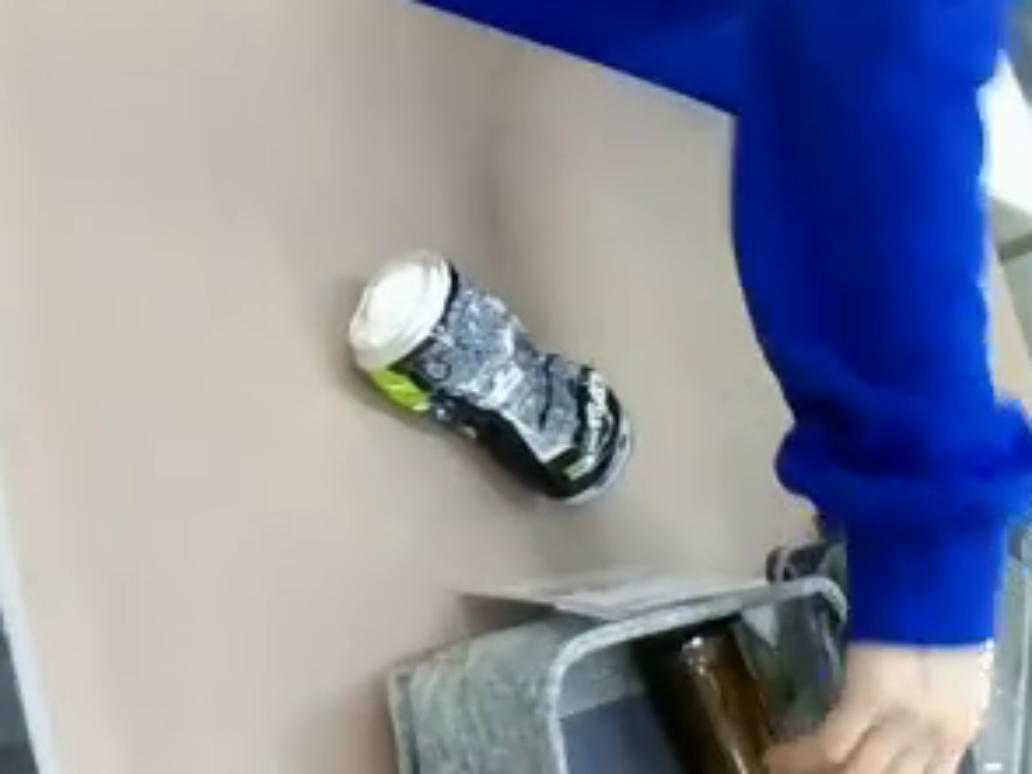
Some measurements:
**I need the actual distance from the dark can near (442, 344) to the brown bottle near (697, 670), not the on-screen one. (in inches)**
7.7 inches

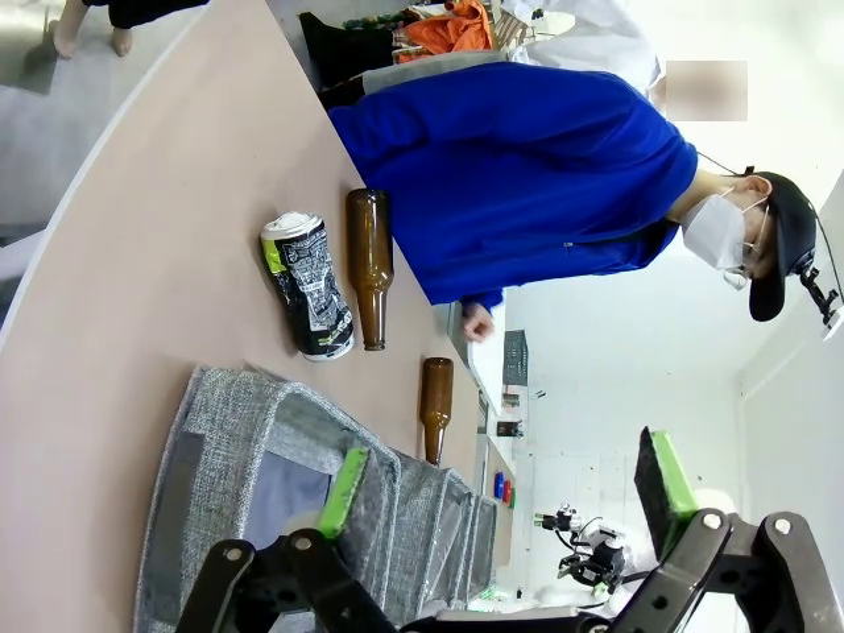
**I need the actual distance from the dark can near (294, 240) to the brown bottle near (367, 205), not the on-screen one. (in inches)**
7.0 inches

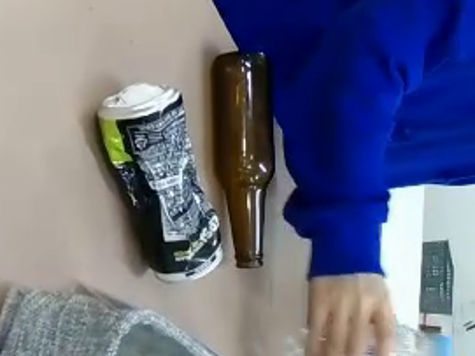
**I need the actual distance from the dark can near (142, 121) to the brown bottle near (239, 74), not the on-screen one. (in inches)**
6.9 inches

